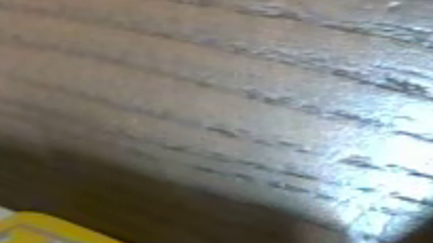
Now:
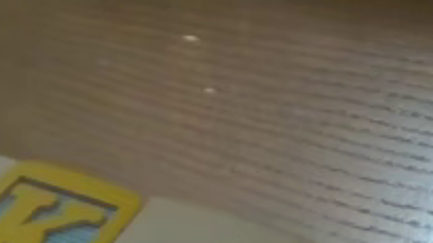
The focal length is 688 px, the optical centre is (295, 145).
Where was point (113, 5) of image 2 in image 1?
out of view
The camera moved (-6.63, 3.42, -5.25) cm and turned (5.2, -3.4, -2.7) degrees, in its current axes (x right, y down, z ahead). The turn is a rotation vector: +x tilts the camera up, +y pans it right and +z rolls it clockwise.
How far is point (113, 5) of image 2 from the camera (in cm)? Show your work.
Same point in image 1: out of view, so can't triangulate
Depth ≈ 23.5 cm
